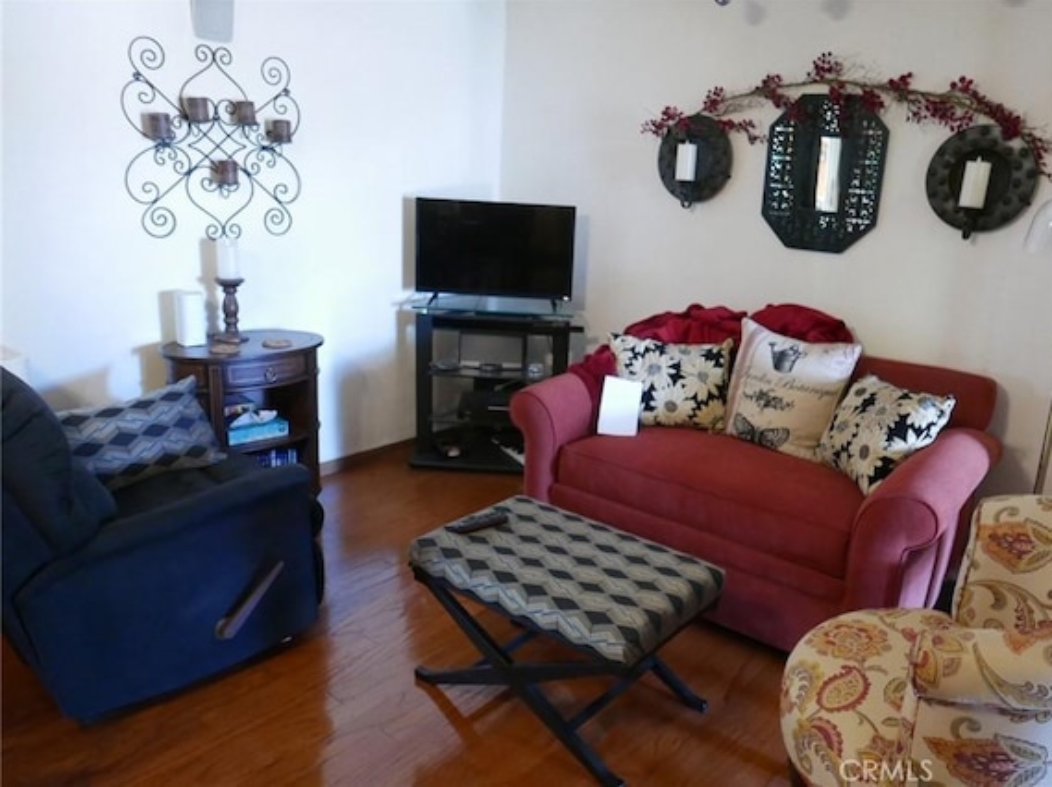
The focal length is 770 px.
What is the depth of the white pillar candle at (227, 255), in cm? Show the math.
Edges: (228, 237), (229, 279)
Real size ≈ 16.1 cm
Size in pixels = √((229 - 228)² + (279 - 237)²) = 42 px
Distance from the camera = focal length · real size / size in pixels = 770 · 16.1 / 42 = 295.2 cm
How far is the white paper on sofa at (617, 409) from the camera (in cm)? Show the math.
Edges: (617, 376), (617, 437)
Real size ≈ 23.0 cm
Size in pixels = 437 - 376 = 61 px
Distance from the camera = focal length · real size / size in pixels = 770 · 23.0 / 61 = 290.3 cm
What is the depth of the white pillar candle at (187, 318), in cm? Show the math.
Edges: (189, 290), (192, 346)
Real size ≈ 21.0 cm
Size in pixels = √((192 - 189)² + (346 - 290)²) = 56 px
Distance from the camera = focal length · real size / size in pixels = 770 · 21.0 / 56 = 288.8 cm
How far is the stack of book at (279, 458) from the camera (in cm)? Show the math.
Edges: (256, 458), (298, 452)
Real size ≈ 17.0 cm
Size in pixels = √((298 - 256)² + (458 - 452)²) = 42 px
Distance from the camera = focal length · real size / size in pixels = 770 · 17.0 / 42 = 311.7 cm
